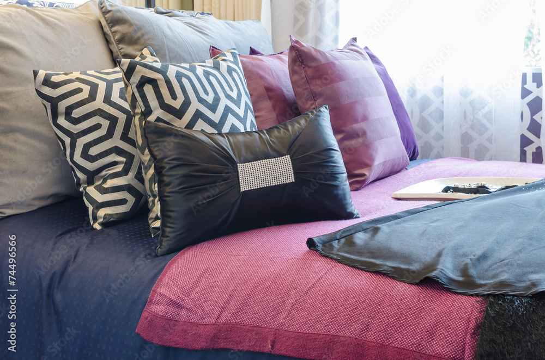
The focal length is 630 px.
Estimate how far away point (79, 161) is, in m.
1.607
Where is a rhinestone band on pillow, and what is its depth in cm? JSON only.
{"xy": [265, 173], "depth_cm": 147.5}
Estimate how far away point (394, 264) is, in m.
1.265
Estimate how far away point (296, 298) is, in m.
1.243
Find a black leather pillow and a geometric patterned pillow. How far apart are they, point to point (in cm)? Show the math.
Black leather pillow: pixel (246, 179), depth ~ 145.3 cm
Geometric patterned pillow: pixel (186, 105), depth ~ 152.7 cm
Gap in the image plane ~ 23.3 cm
Depth gap = 152.7 - 145.3 = 7.4 cm
Straight-line distance = sqrt(gap in the image plane**2 + depth gap**2) = sqrt(23.3**2 + 7.4**2) = 24.4 cm
